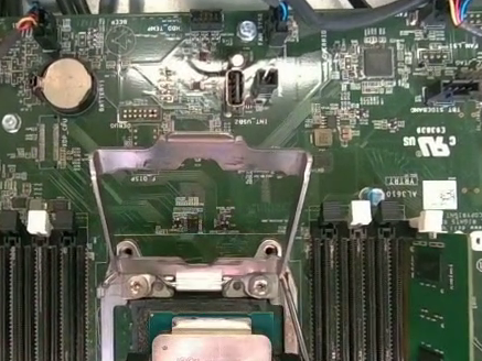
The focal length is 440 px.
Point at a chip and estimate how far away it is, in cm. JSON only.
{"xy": [377, 57], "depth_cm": 17.1}
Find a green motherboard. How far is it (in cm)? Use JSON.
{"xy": [414, 115], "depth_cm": 17.0}
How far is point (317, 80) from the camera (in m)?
0.172
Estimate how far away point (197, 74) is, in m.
0.173
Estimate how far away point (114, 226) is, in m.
0.172
